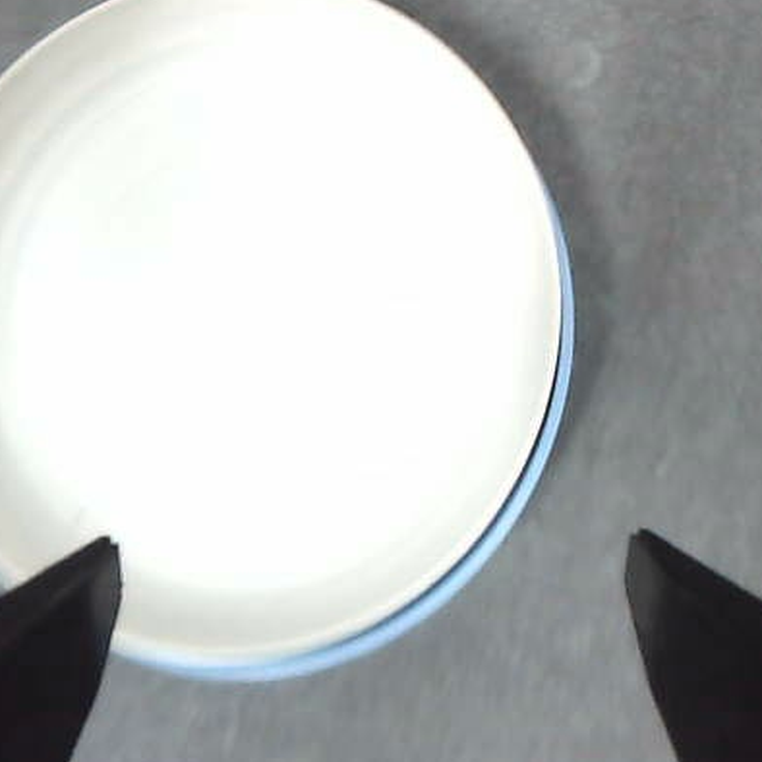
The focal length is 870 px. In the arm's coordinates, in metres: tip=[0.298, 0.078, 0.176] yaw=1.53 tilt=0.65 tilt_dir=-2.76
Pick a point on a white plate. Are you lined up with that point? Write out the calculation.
White plate: at (231, 287)
Spot straight below the gripper: (520, 554)
Gap right in the picture ≈ -0.094 m
Gap up in the picture ≈ 0.087 m
Picture right, in the arm's axes = (cos(yaw), sin(yaw)) = (cos(1.53), sin(1.53)) = (0.041, 0.999)
Picture up, in the arm's axes = (-sin(yaw), cos(yaw)) = (-0.999, 0.041)
Move = gap right · picture right + gap up · picture up = -0.094 · (0.041, 0.999) + 0.087 · (-0.999, 0.041) = (-0.091, -0.090) m
Goal = tip + move = (0.298, 0.078) + (-0.091, -0.090) = (0.207, -0.012) m
Length of the move = √((-0.091)² + (-0.090)²) = 0.128 m
Lined up (within 0.02 m)? 0.128 ≥ 0.02, so no
